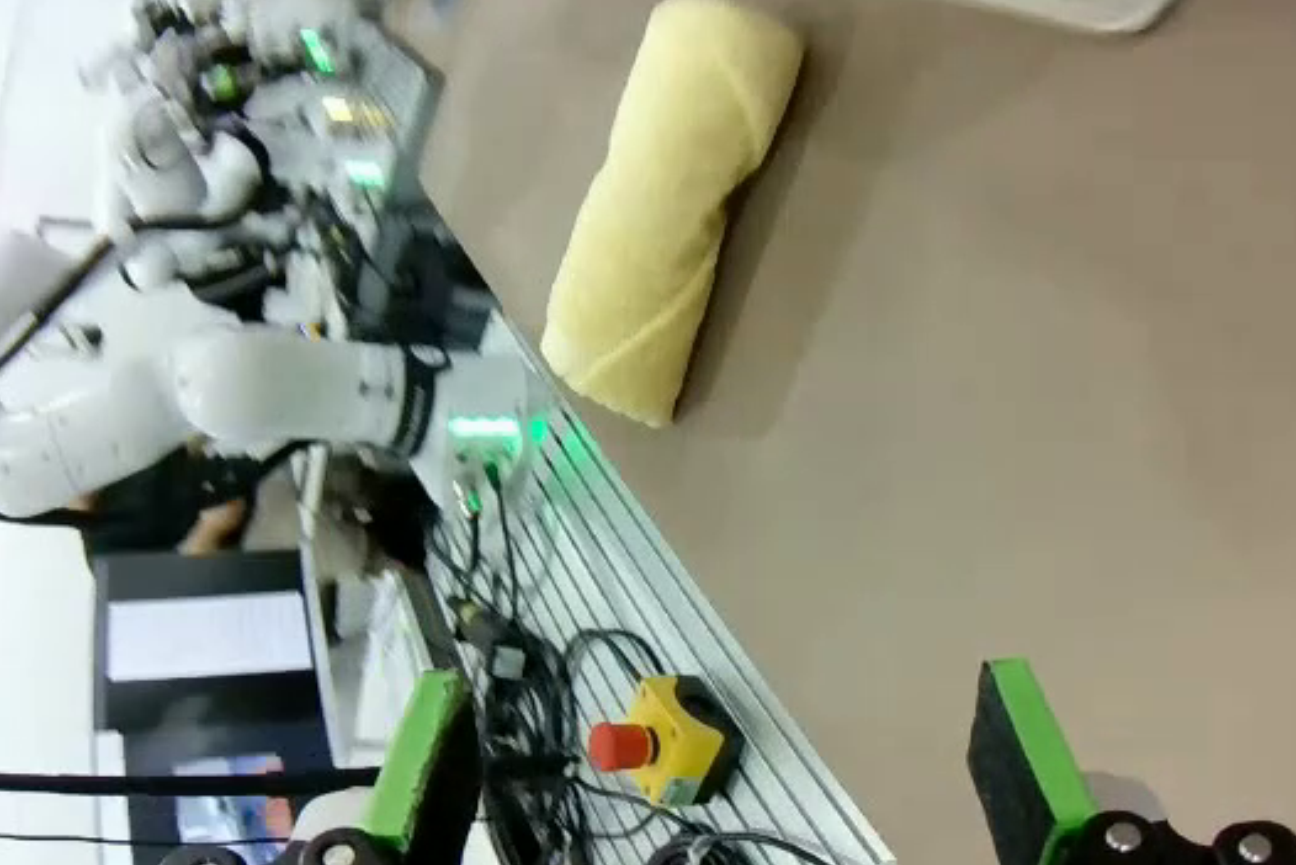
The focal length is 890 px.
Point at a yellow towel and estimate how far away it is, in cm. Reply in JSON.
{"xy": [668, 193], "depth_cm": 41.5}
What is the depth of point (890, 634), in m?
0.356
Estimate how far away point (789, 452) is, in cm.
41.4
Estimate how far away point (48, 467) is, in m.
0.690
